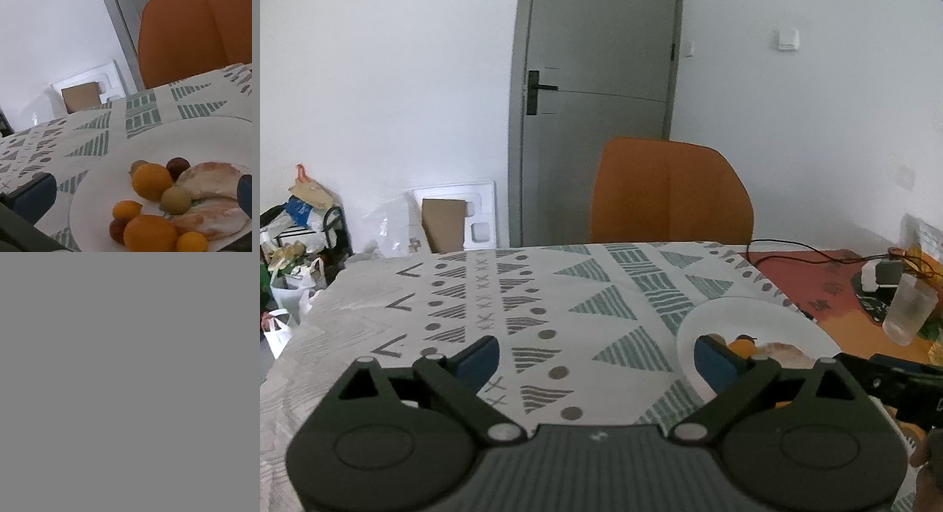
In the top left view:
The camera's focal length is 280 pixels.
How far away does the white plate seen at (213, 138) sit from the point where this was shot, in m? ~0.298 m
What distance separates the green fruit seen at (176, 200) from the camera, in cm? ~24.6 cm
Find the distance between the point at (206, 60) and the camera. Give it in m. ~0.735 m
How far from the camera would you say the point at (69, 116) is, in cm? ~59.0 cm
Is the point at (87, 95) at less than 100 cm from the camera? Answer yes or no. No
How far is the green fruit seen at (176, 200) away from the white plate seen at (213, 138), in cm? ~8.9 cm
